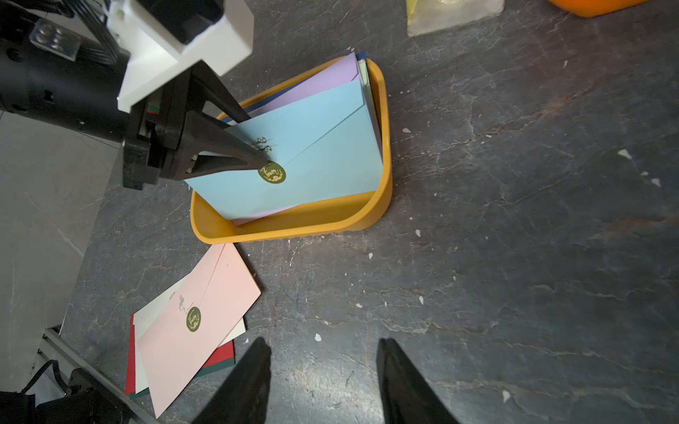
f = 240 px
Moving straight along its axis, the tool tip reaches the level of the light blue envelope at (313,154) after 151 mm.
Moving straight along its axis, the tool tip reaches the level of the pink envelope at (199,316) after 171 mm.
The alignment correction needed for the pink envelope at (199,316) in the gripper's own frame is 179 mm left and 180 mm down.
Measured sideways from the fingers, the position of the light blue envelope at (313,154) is 15 mm left.
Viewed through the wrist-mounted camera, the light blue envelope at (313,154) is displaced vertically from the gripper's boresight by 35 mm up.
